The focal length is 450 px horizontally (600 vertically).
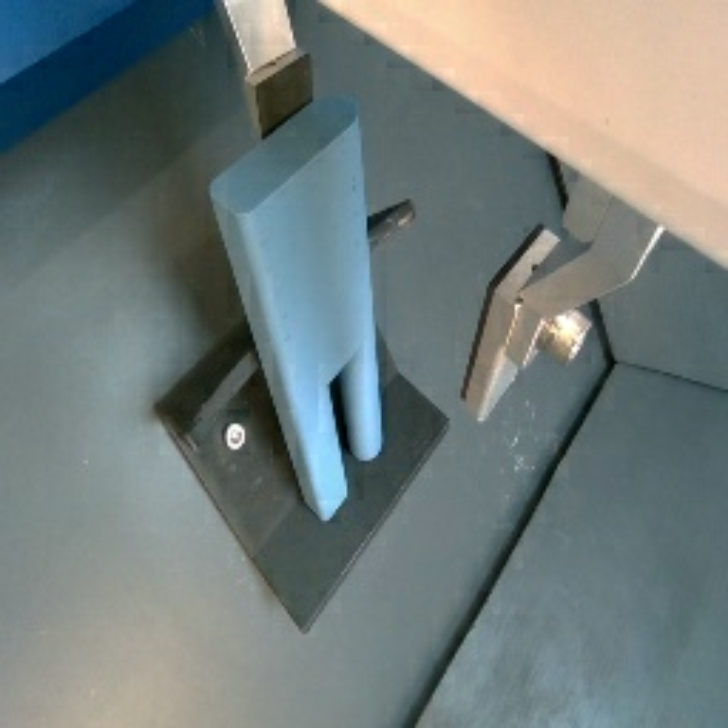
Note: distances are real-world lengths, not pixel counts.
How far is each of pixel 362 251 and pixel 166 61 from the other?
12.8 cm

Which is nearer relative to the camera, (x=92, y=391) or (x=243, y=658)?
(x=92, y=391)

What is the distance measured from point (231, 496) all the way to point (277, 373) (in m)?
0.084

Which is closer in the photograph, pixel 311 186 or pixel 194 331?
pixel 311 186

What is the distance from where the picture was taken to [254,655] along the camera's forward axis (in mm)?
240

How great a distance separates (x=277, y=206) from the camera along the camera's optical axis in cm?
12.7

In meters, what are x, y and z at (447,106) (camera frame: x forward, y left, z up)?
(0.305, -0.064, 0.133)

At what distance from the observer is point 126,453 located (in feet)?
0.671

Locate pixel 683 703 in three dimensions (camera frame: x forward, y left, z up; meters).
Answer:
(0.298, -0.222, -0.172)

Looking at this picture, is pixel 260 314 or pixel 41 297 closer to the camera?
pixel 260 314

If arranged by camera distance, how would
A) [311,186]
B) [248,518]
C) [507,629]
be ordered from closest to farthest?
[311,186] → [248,518] → [507,629]

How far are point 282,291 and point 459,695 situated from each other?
257 millimetres

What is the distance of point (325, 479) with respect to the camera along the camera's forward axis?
0.703 feet

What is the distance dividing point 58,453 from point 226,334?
0.083m

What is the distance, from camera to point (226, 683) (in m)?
0.232

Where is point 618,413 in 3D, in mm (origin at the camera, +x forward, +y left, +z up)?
(387, -231, -33)

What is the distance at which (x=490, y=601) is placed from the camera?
0.319m

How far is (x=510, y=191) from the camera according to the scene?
0.340 m

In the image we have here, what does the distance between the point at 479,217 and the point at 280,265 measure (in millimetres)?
225

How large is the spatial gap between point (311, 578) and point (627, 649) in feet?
0.789

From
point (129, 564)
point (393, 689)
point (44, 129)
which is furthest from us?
point (393, 689)

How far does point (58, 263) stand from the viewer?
18.9cm

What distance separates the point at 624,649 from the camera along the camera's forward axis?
309 millimetres
